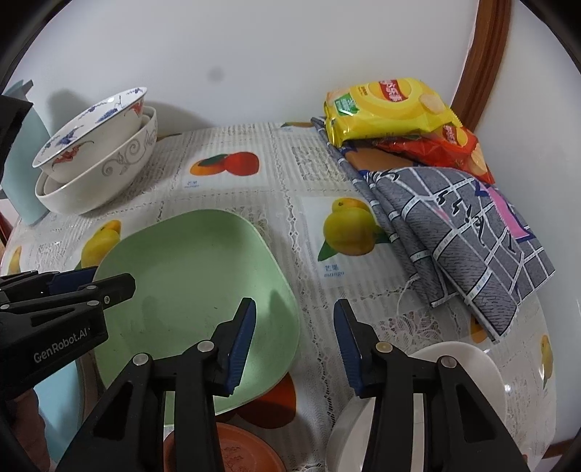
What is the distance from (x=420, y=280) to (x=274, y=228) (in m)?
0.136

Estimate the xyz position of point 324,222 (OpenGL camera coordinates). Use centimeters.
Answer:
(2.7, 2.3, -20.4)

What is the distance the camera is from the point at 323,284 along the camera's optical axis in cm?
17.2

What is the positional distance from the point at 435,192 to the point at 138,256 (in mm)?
282

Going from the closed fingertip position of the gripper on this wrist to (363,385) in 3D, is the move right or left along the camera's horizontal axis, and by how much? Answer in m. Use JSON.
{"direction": "right", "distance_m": 0.021}

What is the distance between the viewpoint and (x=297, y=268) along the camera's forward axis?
0.178 m

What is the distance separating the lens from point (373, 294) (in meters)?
0.171

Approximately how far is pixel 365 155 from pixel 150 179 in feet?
0.903

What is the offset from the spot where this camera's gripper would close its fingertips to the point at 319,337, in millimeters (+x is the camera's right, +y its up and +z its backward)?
(16, -26, -18)

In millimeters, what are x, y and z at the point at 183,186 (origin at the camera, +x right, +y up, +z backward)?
(-123, 68, -218)

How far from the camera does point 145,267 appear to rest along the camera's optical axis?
15.3 centimetres

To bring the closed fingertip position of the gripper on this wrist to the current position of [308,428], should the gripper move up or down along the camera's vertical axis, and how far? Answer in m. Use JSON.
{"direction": "down", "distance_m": 0.080}

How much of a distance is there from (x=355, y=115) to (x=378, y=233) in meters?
0.149

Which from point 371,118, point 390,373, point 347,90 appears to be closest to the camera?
point 390,373

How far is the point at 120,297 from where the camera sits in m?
0.112

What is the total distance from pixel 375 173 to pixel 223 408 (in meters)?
0.226

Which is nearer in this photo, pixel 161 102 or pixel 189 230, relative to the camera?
pixel 189 230

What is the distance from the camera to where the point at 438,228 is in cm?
14.9

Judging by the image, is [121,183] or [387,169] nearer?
[121,183]

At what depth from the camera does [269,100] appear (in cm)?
30.6

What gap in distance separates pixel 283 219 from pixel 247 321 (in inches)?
4.80

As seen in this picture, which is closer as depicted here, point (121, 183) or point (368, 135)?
point (121, 183)

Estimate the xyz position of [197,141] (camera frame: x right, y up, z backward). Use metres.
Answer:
(-0.142, 0.155, -0.279)

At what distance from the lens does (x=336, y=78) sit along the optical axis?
0.292 meters

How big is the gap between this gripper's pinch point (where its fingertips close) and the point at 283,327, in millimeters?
17

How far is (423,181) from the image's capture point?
19.7cm

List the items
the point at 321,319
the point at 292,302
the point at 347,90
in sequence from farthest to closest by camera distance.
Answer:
the point at 347,90, the point at 321,319, the point at 292,302
